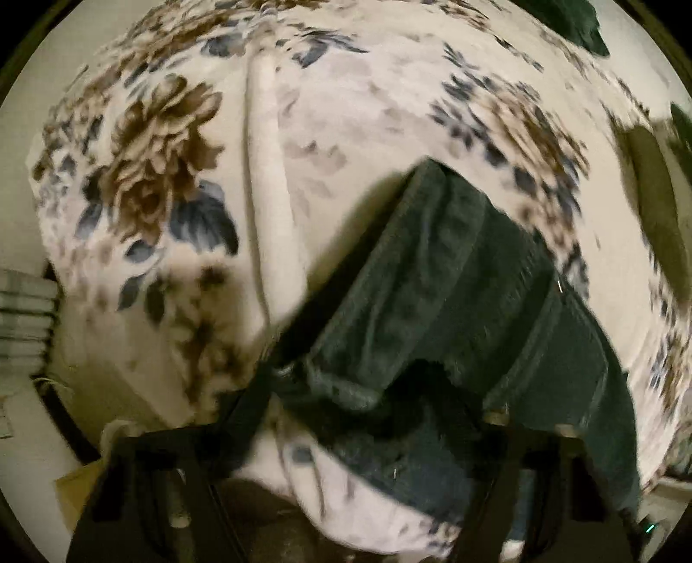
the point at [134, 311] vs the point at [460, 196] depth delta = 3.5cm
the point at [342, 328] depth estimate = 10.6cm
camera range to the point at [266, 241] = 13.1cm
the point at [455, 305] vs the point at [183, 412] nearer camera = the point at [455, 305]
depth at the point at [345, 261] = 13.3cm
